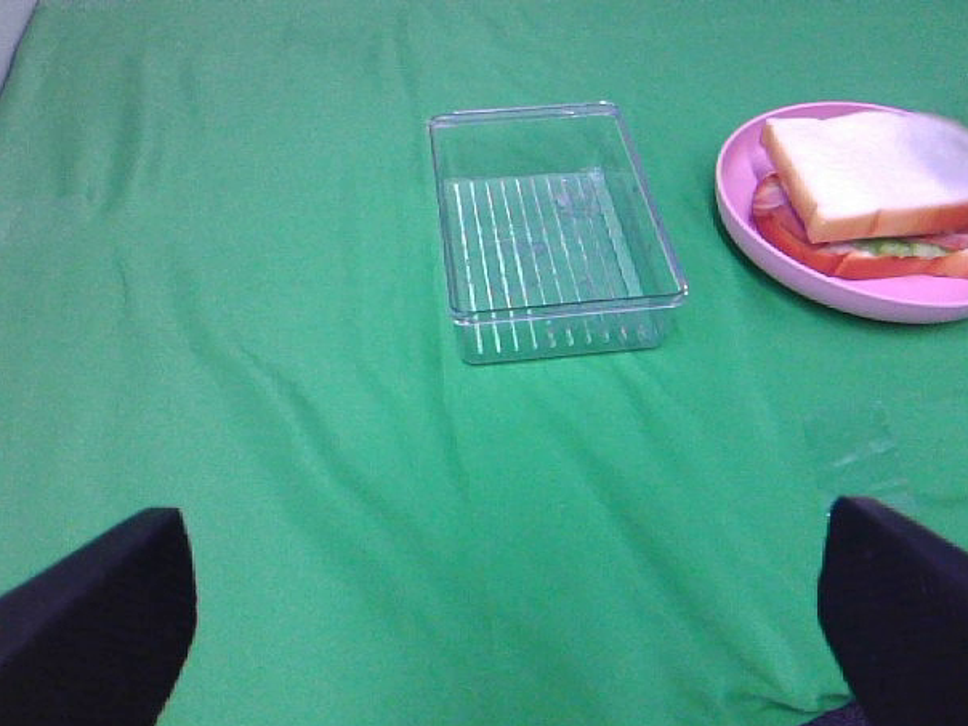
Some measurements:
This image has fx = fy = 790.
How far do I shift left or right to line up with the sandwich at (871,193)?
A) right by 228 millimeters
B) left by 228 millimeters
A) right by 228 millimeters
